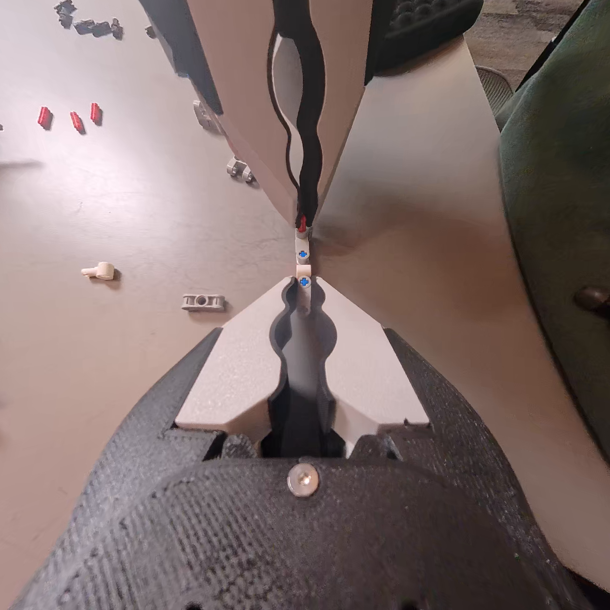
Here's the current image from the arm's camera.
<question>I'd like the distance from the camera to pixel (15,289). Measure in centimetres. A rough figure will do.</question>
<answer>15 cm from the camera.</answer>
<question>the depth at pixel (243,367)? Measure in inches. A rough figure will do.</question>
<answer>About 3 in from the camera.</answer>
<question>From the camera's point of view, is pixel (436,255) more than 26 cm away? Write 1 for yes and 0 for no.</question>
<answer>0</answer>
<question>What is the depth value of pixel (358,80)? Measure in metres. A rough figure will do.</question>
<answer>Depth: 0.10 m.</answer>
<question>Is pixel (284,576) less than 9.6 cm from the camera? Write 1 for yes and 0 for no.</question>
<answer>1</answer>
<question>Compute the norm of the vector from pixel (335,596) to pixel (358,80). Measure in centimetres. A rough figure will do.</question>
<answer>~15 cm</answer>
